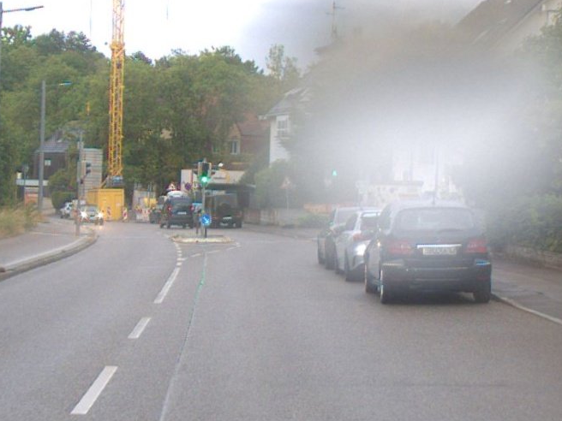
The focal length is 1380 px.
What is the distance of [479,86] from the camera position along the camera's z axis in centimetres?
7487

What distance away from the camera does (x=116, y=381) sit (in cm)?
1242

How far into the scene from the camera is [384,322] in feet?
63.2

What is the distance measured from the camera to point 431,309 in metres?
20.9

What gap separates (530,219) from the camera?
33.6 m

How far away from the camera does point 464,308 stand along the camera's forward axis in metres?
20.8

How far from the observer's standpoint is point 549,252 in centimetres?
3211

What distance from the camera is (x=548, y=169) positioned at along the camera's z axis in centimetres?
3816

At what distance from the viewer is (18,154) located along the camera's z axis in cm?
6738
